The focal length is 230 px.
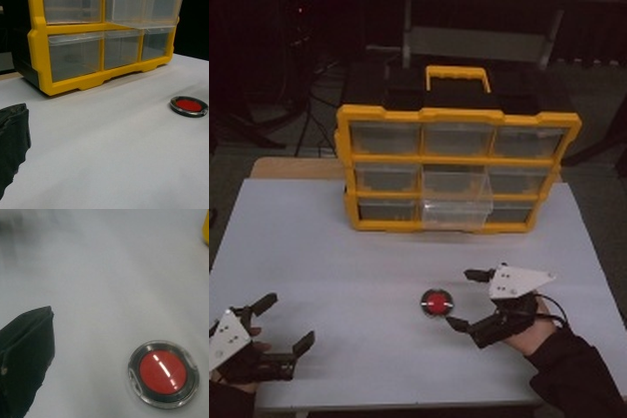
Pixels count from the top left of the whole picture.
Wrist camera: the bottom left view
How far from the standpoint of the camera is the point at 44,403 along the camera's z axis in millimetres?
189

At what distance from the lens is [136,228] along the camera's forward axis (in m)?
0.37

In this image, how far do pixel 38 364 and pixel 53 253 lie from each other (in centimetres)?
26.2

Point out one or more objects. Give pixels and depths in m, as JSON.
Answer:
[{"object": "disc", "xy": [163, 373], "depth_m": 0.193}]

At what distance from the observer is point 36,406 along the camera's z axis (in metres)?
0.19

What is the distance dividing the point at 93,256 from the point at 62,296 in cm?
8.4

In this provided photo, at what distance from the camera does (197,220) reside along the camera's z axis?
39.0 cm

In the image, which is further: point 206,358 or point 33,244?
point 33,244

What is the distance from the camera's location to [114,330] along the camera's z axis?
233 mm

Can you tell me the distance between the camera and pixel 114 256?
315 millimetres

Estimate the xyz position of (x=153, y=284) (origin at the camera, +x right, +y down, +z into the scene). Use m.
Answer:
(0.062, -0.037, 0.279)

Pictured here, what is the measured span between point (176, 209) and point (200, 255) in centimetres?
14.9

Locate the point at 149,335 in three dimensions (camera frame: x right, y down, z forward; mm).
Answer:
(46, 22, 229)

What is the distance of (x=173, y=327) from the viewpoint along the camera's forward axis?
23.5 cm

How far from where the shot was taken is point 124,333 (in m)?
0.23

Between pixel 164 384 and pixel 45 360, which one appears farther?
pixel 164 384

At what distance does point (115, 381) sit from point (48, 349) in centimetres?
12.3

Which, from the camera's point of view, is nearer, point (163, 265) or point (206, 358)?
point (206, 358)
